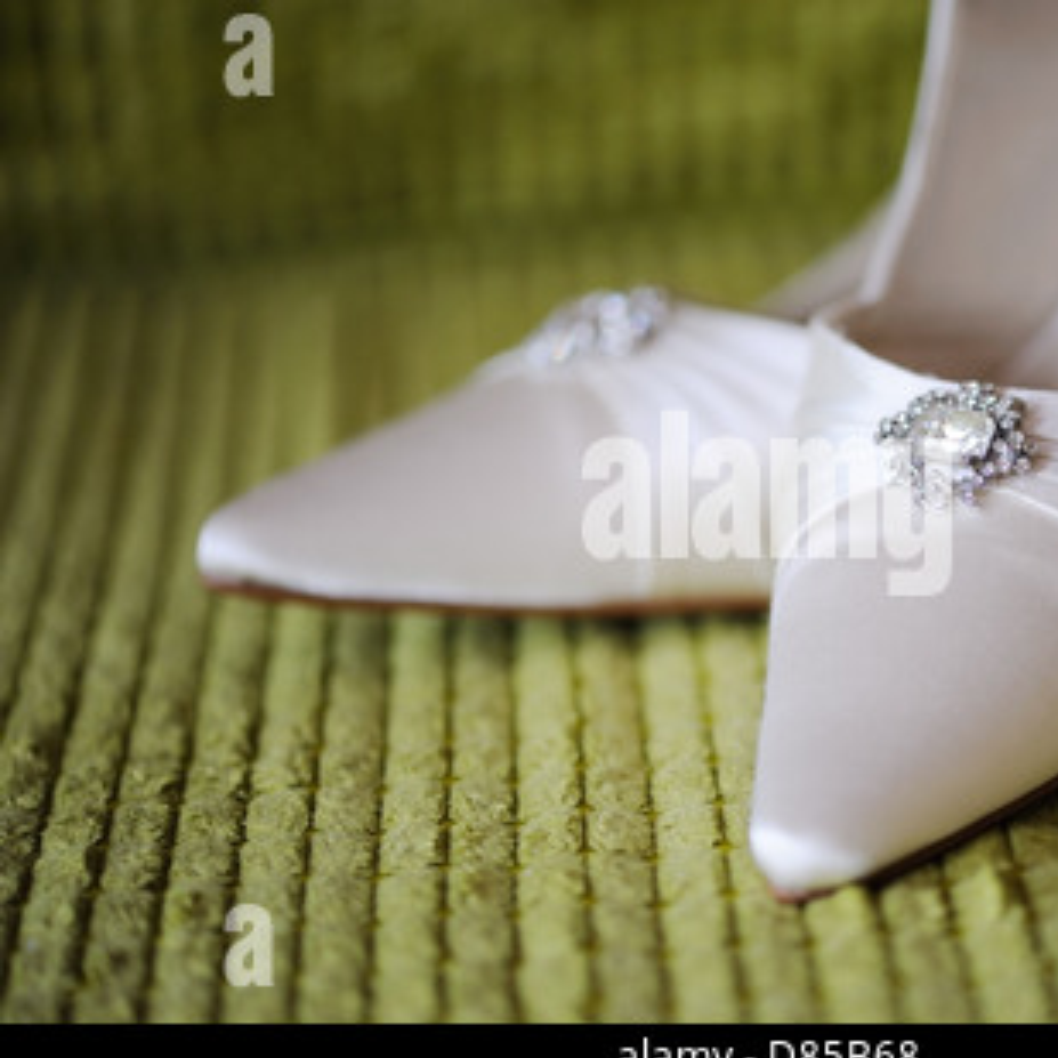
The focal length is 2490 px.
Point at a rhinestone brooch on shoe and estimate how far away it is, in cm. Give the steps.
Location: (956, 443)
Edges: (891, 457), (1022, 433)
Apparent size = sqrt((1022 - 891)^2 + (457 - 433)^2) = 133 px
True size: about 2.0 cm
Distance = focal length * true size / apparent size = 2490 * 2.0 / 133 = 37.4 cm
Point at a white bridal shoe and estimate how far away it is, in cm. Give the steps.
Location: (535, 474)
Edges: (207, 576), (796, 385)
Apparent size = sqrt((796 - 207)^2 + (576 - 385)^2) = 619 px
True size: about 10.5 cm
Distance = focal length * true size / apparent size = 2490 * 10.5 / 619 = 42.2 cm
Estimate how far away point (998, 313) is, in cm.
45.8
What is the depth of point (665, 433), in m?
0.423
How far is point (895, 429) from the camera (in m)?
0.383
